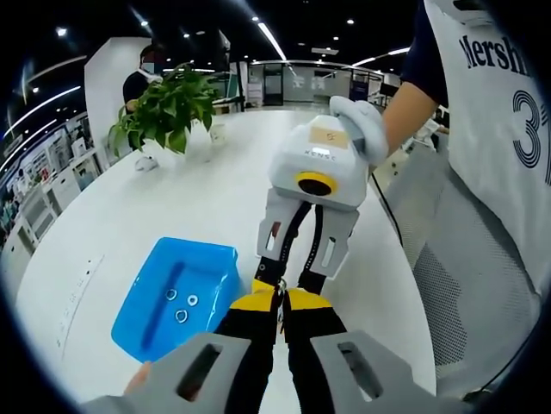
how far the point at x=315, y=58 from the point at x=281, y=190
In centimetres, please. ~659.3 cm
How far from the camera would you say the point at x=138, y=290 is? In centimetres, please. ~15.5 cm
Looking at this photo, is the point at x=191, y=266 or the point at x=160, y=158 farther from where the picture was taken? The point at x=160, y=158
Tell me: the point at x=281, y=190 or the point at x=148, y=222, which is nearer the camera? The point at x=281, y=190
